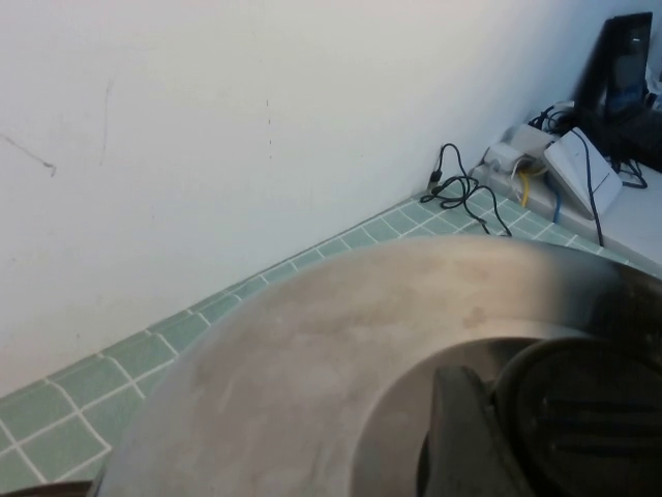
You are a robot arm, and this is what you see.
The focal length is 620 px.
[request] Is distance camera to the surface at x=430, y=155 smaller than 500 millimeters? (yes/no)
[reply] No.
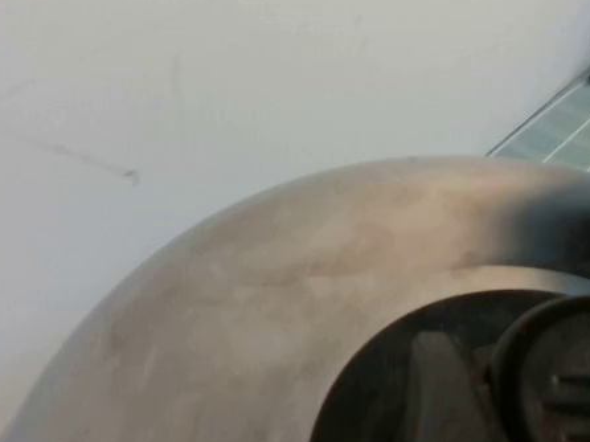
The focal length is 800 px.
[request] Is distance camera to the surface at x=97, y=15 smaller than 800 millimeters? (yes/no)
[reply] Yes.
